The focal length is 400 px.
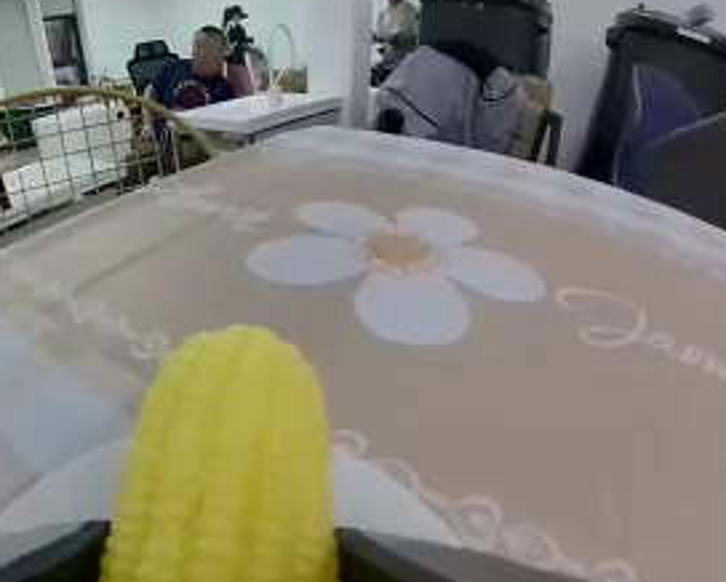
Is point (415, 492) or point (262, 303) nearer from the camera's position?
point (415, 492)

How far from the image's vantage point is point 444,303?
224 millimetres

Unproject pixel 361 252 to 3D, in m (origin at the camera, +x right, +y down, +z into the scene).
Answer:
(0.000, -0.025, 0.262)

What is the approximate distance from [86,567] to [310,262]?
0.203m

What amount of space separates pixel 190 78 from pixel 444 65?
1.492 metres

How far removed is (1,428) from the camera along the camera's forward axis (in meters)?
0.107

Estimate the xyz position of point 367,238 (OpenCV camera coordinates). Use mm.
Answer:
(3, -35, 278)

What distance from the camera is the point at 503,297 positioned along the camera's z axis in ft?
0.780

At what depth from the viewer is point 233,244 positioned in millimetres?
254

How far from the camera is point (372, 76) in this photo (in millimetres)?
3064

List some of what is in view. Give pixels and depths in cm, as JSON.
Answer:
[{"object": "corn cob", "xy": [212, 572], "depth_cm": 6.1}]

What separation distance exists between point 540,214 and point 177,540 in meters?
0.367

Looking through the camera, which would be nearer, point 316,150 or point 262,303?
point 262,303

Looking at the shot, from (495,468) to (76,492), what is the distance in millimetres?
141

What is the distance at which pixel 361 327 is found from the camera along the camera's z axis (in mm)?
198

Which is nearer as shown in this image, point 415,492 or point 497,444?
point 415,492

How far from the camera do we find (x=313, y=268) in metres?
0.239

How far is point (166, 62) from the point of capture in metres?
3.342
